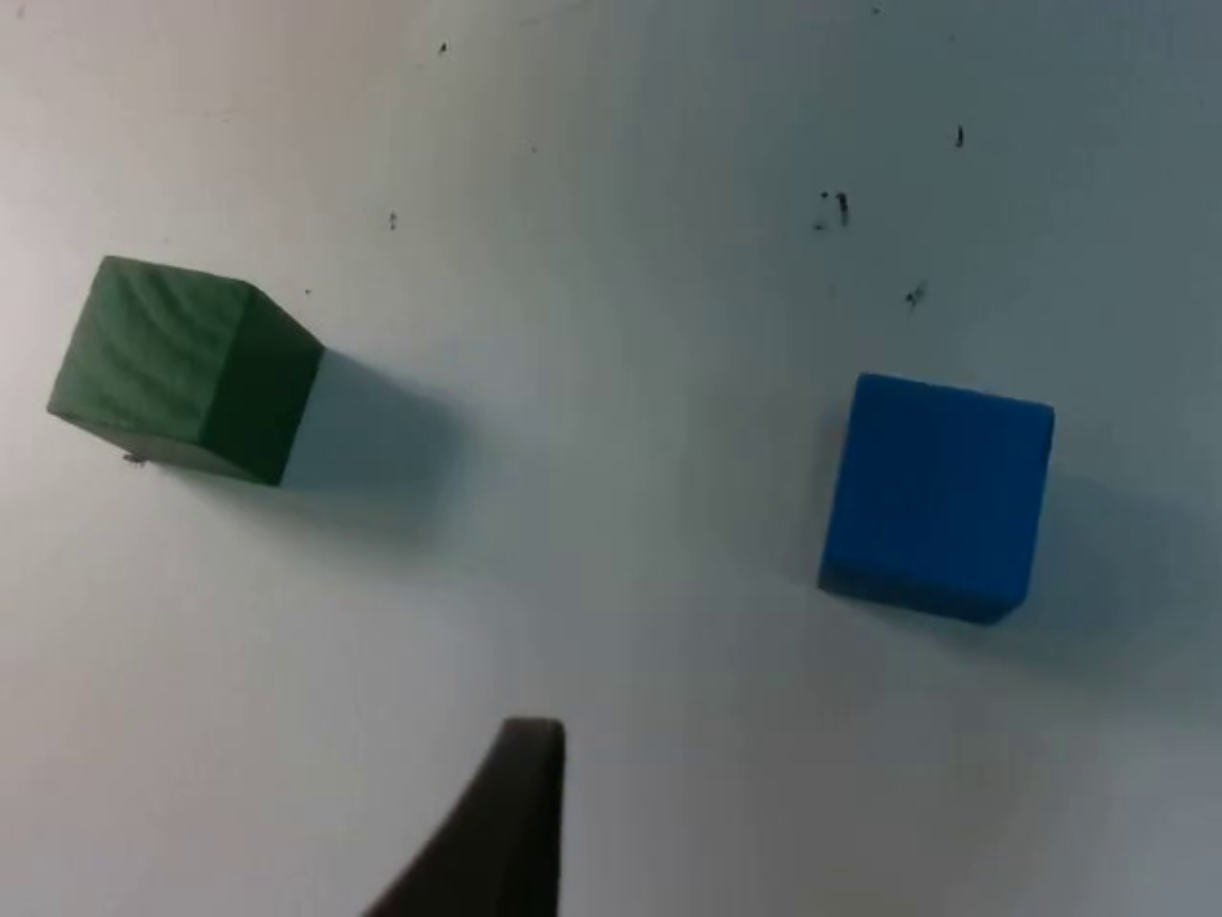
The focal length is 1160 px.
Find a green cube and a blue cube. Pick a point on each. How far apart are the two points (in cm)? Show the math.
Green cube: at (180, 369), depth: about 32.8 cm
Blue cube: at (938, 495), depth: about 28.7 cm
Offset in the image plane: about 20.4 cm
Depth offset = 32.8 - 28.7 = 4.1 cm
Straight-line distance = sqrt(offset in the image plane^2 + depth offset^2) = sqrt(20.4^2 + 4.1^2) = 20.8 cm
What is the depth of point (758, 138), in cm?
37.6
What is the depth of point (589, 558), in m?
0.35
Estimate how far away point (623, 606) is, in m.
0.34
